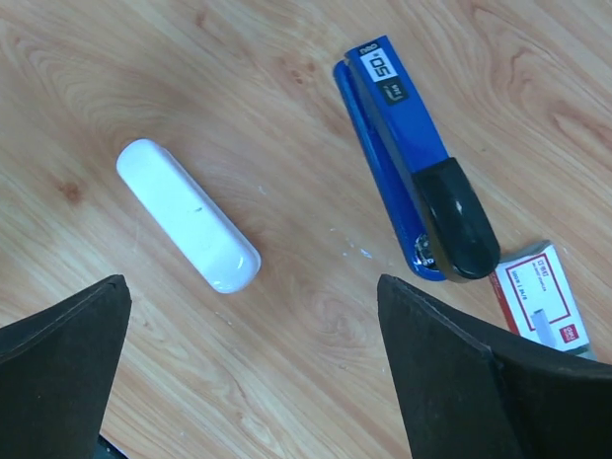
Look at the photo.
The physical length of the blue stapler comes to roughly 140 millimetres.
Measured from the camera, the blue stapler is 219 millimetres away.
